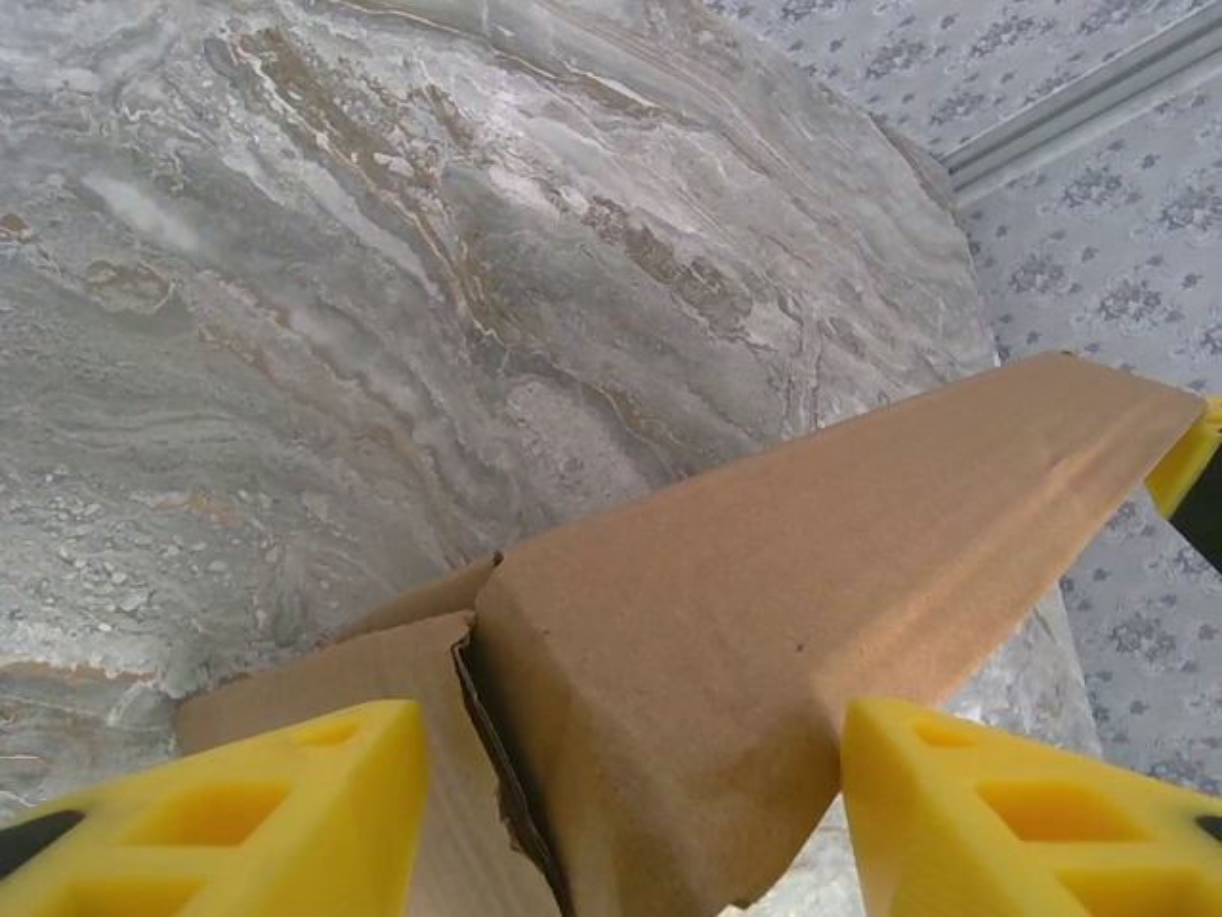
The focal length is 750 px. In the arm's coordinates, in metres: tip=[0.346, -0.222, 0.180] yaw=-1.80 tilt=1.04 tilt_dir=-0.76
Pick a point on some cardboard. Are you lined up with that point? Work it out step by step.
Cardboard: at (669, 658)
Where the gripper would land if lowered straight down: (630, 741)
Offset right in the picture ≈ 0.005 m
Offset up in the picture ≈ 0.010 m
Picture right, in the arm's axes = (cos(yaw), sin(yaw)) = (cos(-1.80), sin(-1.80)) = (-0.227, -0.974)
Picture up, in the arm's axes = (-sin(yaw), cos(yaw)) = (0.974, -0.227)
Move = offset right × picture right + offset up × picture up = 0.005 × (-0.227, -0.974) + 0.010 × (0.974, -0.227) = (0.009, -0.007) m
New position = tip + move = (0.346, -0.222) + (0.009, -0.007) = (0.355, -0.229) m
Length of the move = √(0.009² + (-0.007)²) = 0.011 m
Lined up (within 0.02 m)? 0.011 < 0.02, so yes
